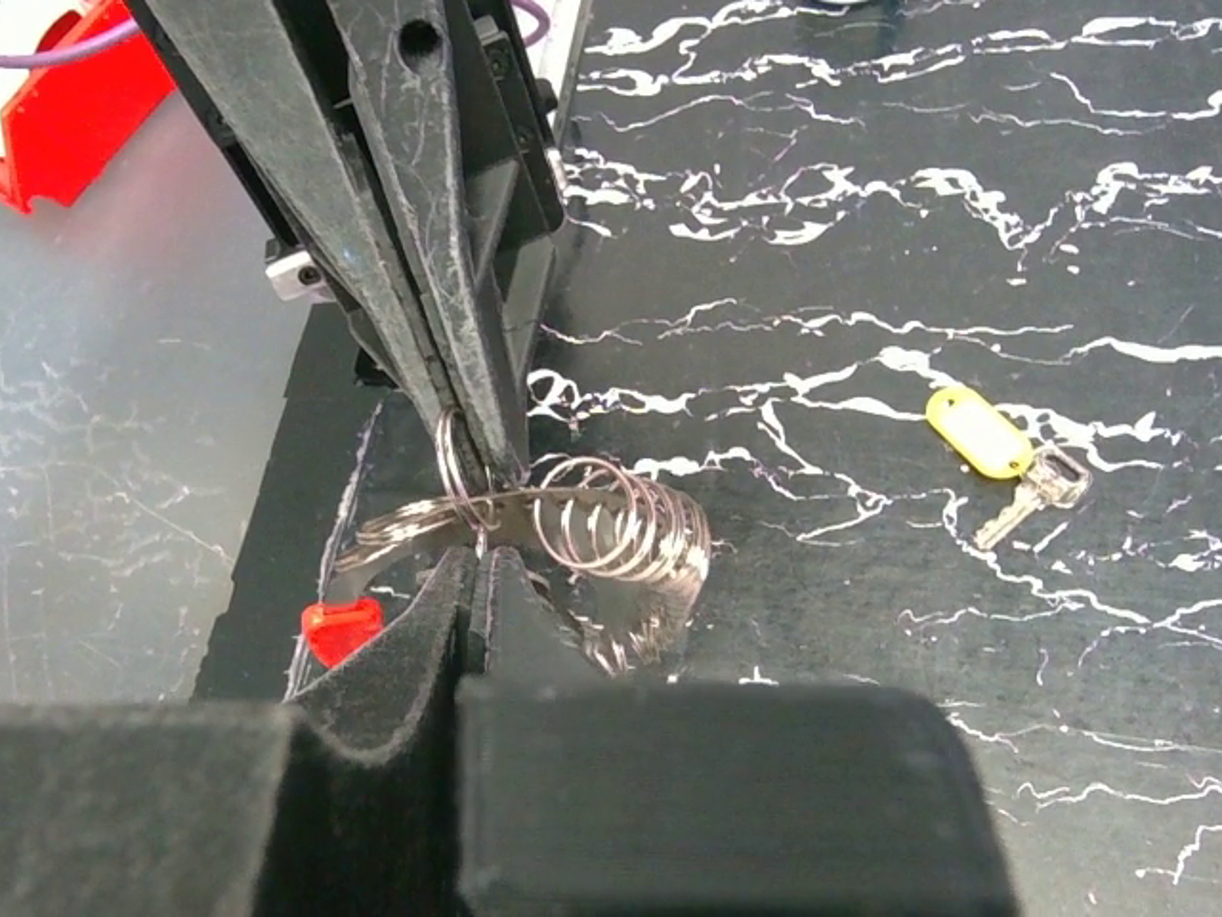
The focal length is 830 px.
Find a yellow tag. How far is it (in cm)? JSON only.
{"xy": [969, 421], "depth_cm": 34.5}
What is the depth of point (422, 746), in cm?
6.7
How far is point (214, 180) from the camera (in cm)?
56.8
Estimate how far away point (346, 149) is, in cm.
15.1
